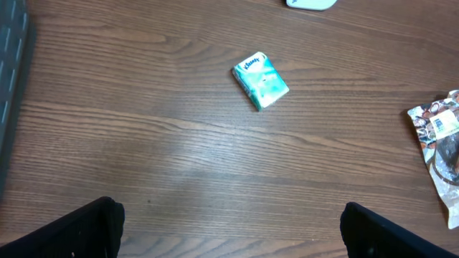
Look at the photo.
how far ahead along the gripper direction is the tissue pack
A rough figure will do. 10 inches
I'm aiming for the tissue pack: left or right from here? right
